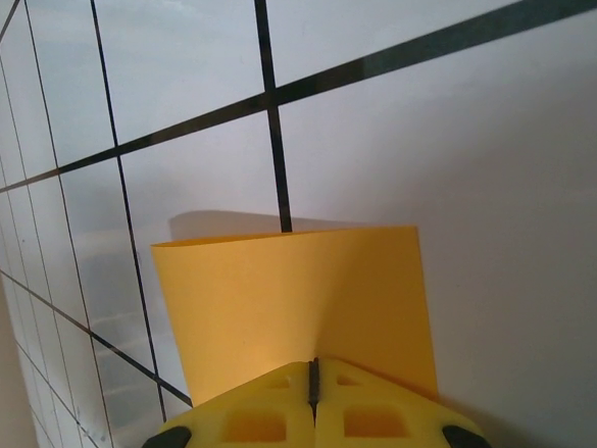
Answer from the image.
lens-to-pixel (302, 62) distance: 8.4cm
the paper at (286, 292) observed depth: 9.5cm
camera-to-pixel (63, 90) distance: 20.4cm
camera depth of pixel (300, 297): 9.3cm
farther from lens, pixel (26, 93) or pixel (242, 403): pixel (26, 93)
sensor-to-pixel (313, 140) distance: 8.5cm
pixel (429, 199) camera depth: 6.8cm
